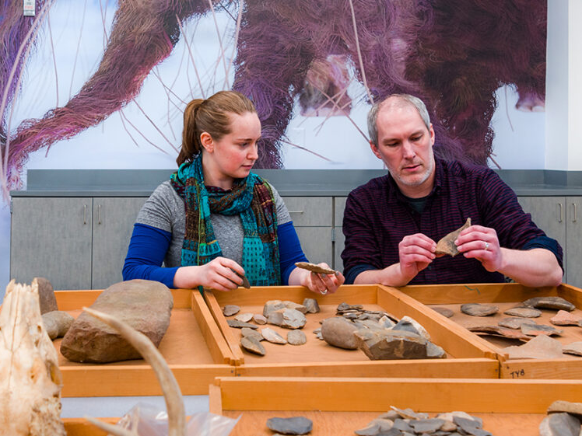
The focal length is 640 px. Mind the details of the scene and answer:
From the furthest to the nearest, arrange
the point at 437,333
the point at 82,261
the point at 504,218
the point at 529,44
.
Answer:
the point at 529,44
the point at 82,261
the point at 504,218
the point at 437,333

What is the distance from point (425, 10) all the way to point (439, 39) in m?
0.19

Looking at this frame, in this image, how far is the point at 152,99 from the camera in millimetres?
3762

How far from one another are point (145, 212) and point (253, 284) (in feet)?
1.32

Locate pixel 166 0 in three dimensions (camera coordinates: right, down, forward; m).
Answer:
(-0.72, -1.25, 3.73)

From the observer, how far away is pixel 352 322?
4.19 feet

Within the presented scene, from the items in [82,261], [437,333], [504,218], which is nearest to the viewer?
[437,333]

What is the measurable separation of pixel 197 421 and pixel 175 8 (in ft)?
11.1

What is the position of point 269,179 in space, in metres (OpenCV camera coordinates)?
(-0.13, -0.23, 3.82)

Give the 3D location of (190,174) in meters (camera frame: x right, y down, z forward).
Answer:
(-0.32, -0.14, 2.06)

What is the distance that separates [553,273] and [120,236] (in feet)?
7.54

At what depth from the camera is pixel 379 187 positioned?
2113 mm

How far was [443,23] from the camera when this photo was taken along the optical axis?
387 centimetres

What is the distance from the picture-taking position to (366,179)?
386 cm

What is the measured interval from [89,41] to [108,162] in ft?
2.27

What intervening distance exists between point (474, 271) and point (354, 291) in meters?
0.49

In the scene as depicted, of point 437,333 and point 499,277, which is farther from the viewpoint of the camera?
point 499,277

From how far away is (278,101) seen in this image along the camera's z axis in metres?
3.79

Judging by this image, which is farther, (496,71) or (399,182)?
(496,71)

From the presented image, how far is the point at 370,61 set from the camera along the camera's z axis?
3.84 metres

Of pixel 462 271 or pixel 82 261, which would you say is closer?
pixel 462 271

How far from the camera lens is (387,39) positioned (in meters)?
3.85

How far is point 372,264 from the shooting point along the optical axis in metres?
1.97
